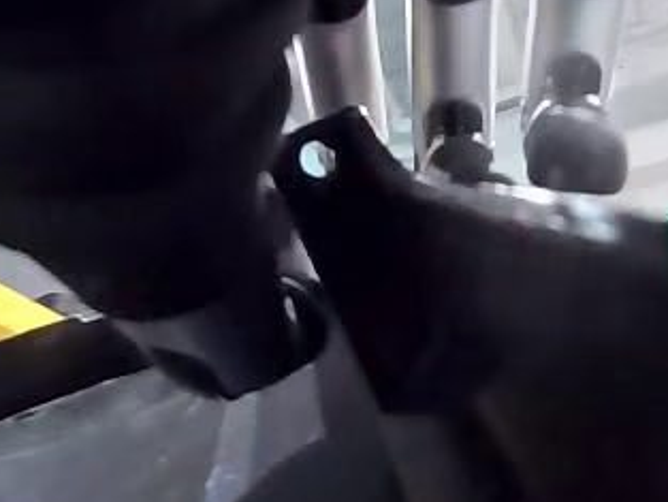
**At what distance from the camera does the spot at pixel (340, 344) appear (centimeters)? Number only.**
8.3

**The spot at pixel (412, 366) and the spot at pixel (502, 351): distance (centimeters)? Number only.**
1.3

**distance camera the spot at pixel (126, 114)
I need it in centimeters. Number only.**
7.7

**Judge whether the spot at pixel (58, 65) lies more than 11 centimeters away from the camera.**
No.

